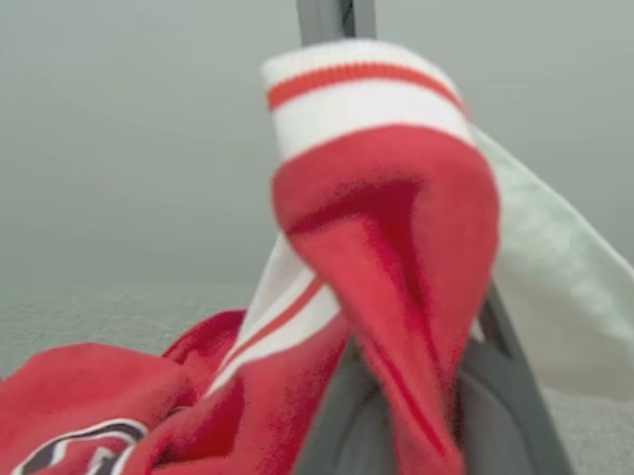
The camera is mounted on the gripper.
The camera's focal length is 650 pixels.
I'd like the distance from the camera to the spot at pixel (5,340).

The depth is 358 mm.

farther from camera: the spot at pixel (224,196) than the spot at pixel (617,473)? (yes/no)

yes

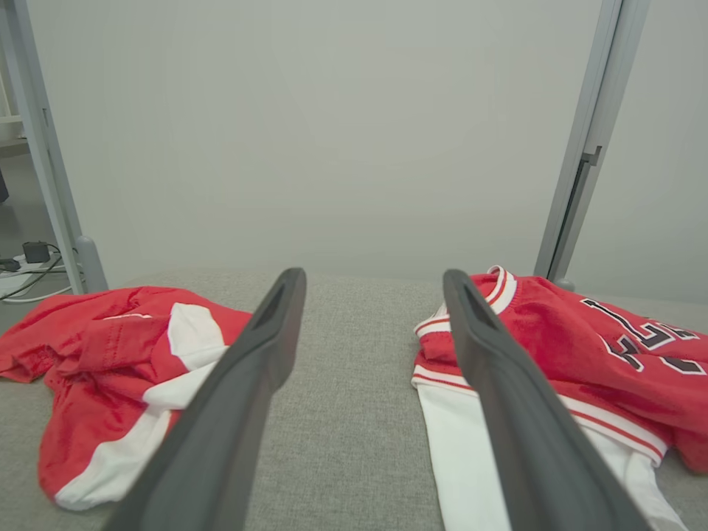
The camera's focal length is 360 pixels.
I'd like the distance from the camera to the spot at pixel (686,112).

The depth is 528 mm.

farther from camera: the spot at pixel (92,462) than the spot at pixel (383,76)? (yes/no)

no

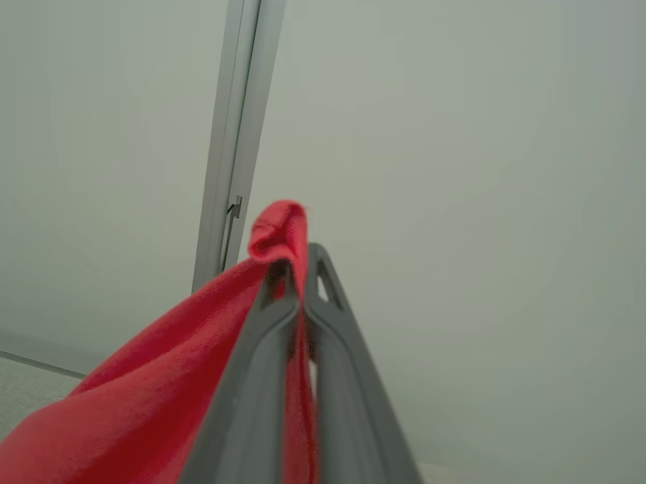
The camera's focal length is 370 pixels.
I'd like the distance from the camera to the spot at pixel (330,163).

The depth is 490 mm.

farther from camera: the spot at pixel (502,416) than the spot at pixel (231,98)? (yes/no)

yes

